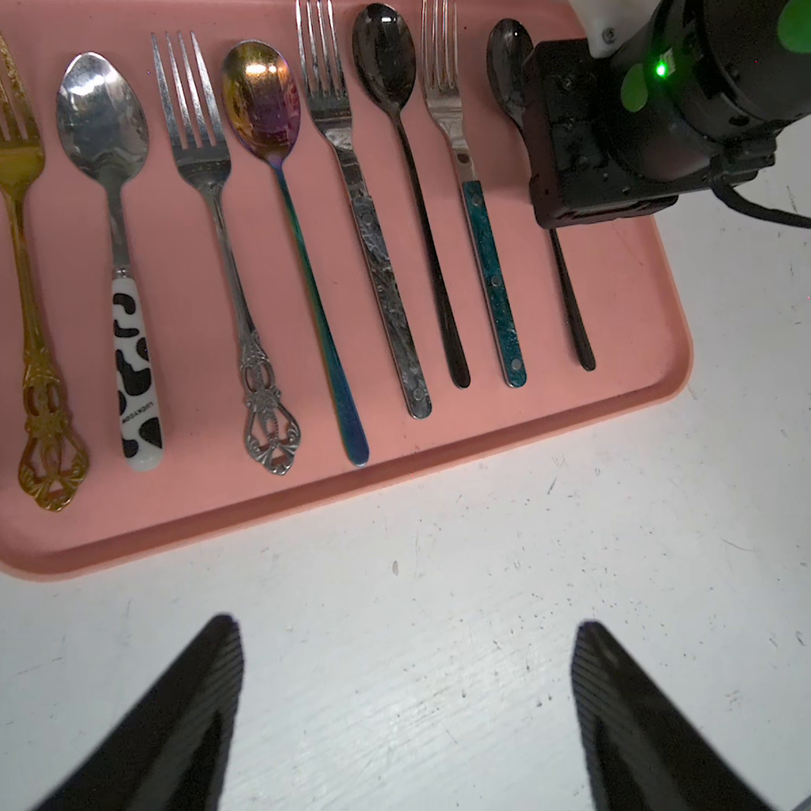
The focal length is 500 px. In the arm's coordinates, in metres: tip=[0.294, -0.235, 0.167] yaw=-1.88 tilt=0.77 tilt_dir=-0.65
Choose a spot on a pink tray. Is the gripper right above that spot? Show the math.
Pink tray: pixel (67, 11)
Where the gripper would land: (313, 549)
Gap right in the picture ≈ -0.134 m
Gap up in the picture ≈ 0.247 m
Picture right, in the arm's axes = (cos(yaw), sin(yaw)) = (cos(-1.88), sin(-1.88)) = (-0.304, -0.953)
Picture up, in the arm's axes = (-sin(yaw), cos(yaw)) = (0.953, -0.304)
Move = gap right · picture right + gap up · picture up = -0.134 · (-0.304, -0.953) + 0.247 · (0.953, -0.304) = (0.276, 0.053) m
Target = tip + move = (0.294, -0.235) + (0.276, 0.053) = (0.570, -0.182) m
Distance to move = √(0.276² + 0.053²) = 0.281 m
Lined up (within 0.02 m)? 0.281 ≥ 0.02, so no
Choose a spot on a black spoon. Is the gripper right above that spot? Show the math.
Black spoon: pixel (511, 45)
Where the gripper would land: (313, 549)
Gap right in the picture ≈ 0.104 m
Gap up in the picture ≈ 0.269 m
Picture right, in the arm's axes = (cos(yaw), sin(yaw)) = (cos(-1.88), sin(-1.88)) = (-0.304, -0.953)
Picture up, in the arm's axes = (-sin(yaw), cos(yaw)) = (0.953, -0.304)
Move = gap right · picture right + gap up · picture up = 0.104 · (-0.304, -0.953) + 0.269 · (0.953, -0.304) = (0.225, -0.181) m
Target = tip + move = (0.294, -0.235) + (0.225, -0.181) = (0.519, -0.416) m
Distance to move = √(0.225² + (-0.181)²) = 0.289 m
Lined up (within 0.02 m)? 0.289 ≥ 0.02, so no
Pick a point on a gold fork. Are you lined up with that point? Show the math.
Gold fork: pixel (8, 153)
Where the gripper would land: (313, 549)
Gap right in the picture ≈ -0.147 m
Gap up in the picture ≈ 0.167 m
Picture right, in the arm's axes = (cos(yaw), sin(yaw)) = (cos(-1.88), sin(-1.88)) = (-0.304, -0.953)
Picture up, in the arm's axes = (-sin(yaw), cos(yaw)) = (0.953, -0.304)
Move = gap right · picture right + gap up · picture up = -0.147 · (-0.304, -0.953) + 0.167 · (0.953, -0.304) = (0.204, 0.089) m
Target = tip + move = (0.294, -0.235) + (0.204, 0.089) = (0.498, -0.146) m
Distance to move = √(0.204² + 0.089²) = 0.223 m
Lined up (within 0.02 m)? 0.223 ≥ 0.02, so no
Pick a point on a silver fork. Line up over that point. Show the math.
Silver fork: pixel (324, 79)
Where the gripper would land: (313, 549)
Gap right in the picture ≈ -0.005 m, after correcting for the viewing angle (in raw pixels, the point is right of the landing spot)
Gap up in the picture ≈ 0.241 m
Picture right, in the arm's axes = (cos(yaw), sin(yaw)) = (cos(-1.88), sin(-1.88)) = (-0.304, -0.953)
Picture up, in the arm's axes = (-sin(yaw), cos(yaw)) = (0.953, -0.304)
Move = gap right · picture right + gap up · picture up = -0.005 · (-0.304, -0.953) + 0.241 · (0.953, -0.304) = (0.231, -0.068) m
Target = tip + move = (0.294, -0.235) + (0.231, -0.068) = (0.525, -0.303) m
Distance to move = √(0.231² + (-0.068)²) = 0.241 m
Lined up to begin with (within 0.02 m)? 0.241 ≥ 0.02, so no
